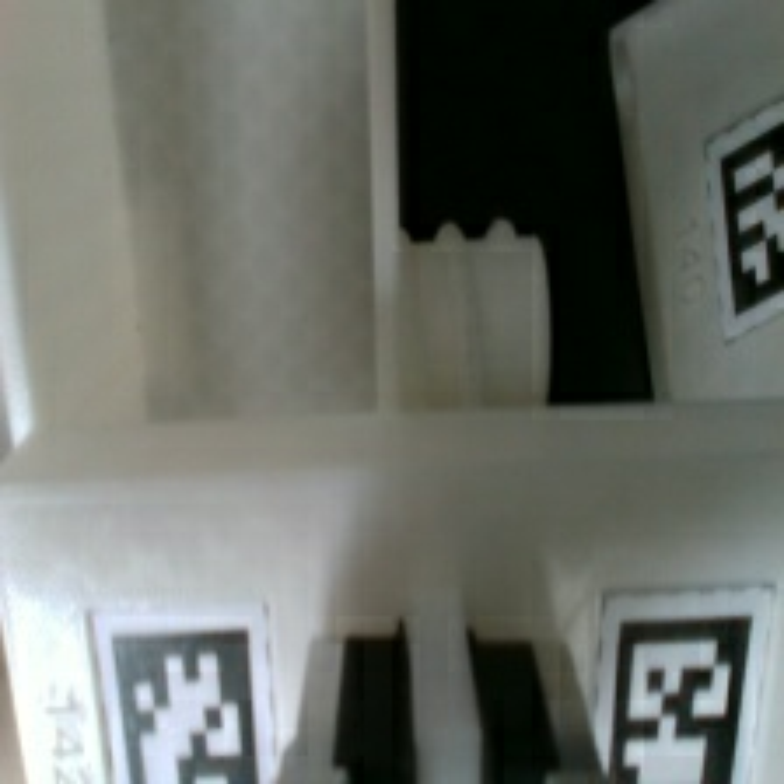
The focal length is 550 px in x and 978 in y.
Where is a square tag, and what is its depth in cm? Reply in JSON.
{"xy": [187, 698], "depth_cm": 7.7}
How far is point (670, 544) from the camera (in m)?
0.074
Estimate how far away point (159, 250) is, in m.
0.128
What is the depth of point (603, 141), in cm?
12.3
